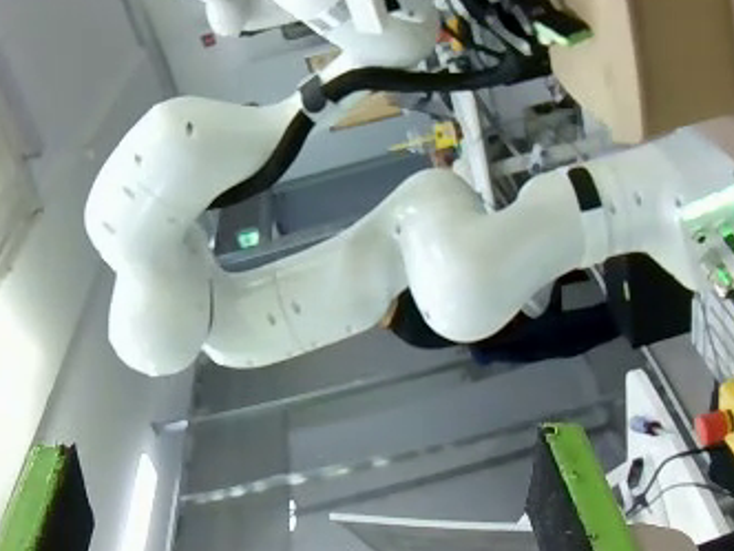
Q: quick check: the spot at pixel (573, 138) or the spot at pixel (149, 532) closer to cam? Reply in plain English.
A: It looks like the spot at pixel (573, 138) is nearer.
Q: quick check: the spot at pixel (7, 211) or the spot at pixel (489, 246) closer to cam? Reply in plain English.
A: It looks like the spot at pixel (489, 246) is nearer.
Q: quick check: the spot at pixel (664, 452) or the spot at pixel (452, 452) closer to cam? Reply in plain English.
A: It looks like the spot at pixel (664, 452) is nearer.
